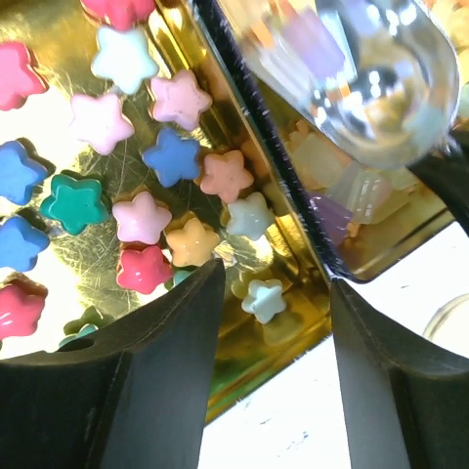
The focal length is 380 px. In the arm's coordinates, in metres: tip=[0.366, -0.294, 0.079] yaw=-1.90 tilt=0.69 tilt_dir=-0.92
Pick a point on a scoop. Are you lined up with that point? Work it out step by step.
Scoop: at (378, 90)
Spot straight below the gripper: (236, 248)
Offset right in the picture ~ 0.048 m
Offset up in the picture ~ 0.073 m
Picture right, in the arm's axes = (cos(yaw), sin(yaw)) = (cos(-1.90), sin(-1.90)) = (-0.323, -0.946)
Picture up, in the arm's axes = (-sin(yaw), cos(yaw)) = (0.946, -0.323)
Move = offset right * picture right + offset up * picture up = 0.048 * (-0.323, -0.946) + 0.073 * (0.946, -0.323) = (0.054, -0.069) m
Target = tip + move = (0.366, -0.294) + (0.054, -0.069) = (0.420, -0.363) m
Length of the move = sqrt(0.054**2 + (-0.069)**2) = 0.088 m
Lined up (within 0.02 m)? 0.088 >= 0.02, so no
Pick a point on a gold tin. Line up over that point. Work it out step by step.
Gold tin: at (76, 268)
Spot straight below the gripper: (236, 248)
Offset right in the picture ~ -0.072 m
Offset up in the picture ~ 0.000 m
Picture right, in the arm's axes = (cos(yaw), sin(yaw)) = (cos(-1.90), sin(-1.90)) = (-0.323, -0.946)
Picture up, in the arm's axes = (-sin(yaw), cos(yaw)) = (0.946, -0.323)
Move = offset right * picture right + offset up * picture up = -0.072 * (-0.323, -0.946) + 0.000 * (0.946, -0.323) = (0.023, 0.068) m
Target = tip + move = (0.366, -0.294) + (0.023, 0.068) = (0.389, -0.226) m
Length of the move = sqrt(0.023**2 + 0.068**2) = 0.072 m
Already lined up (within 0.02 m)? 0.072 >= 0.02, so no
